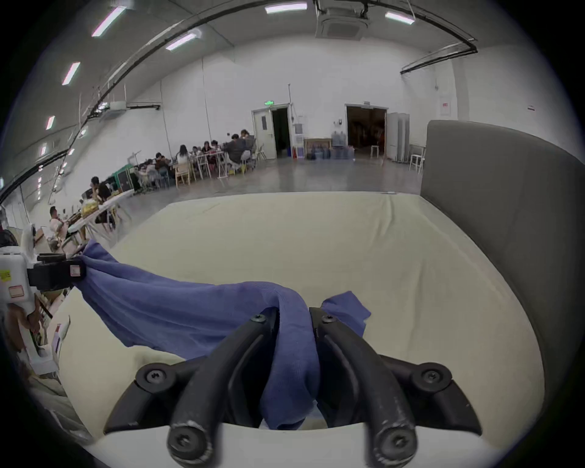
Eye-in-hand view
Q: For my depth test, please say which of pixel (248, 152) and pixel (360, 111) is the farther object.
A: Pixel (360, 111)
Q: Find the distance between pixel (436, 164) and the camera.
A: Approx. 2 ft
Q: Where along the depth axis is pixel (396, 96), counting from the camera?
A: Approx. 15 ft
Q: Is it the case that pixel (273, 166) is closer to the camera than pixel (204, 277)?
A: No
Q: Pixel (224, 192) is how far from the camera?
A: Approx. 10 ft
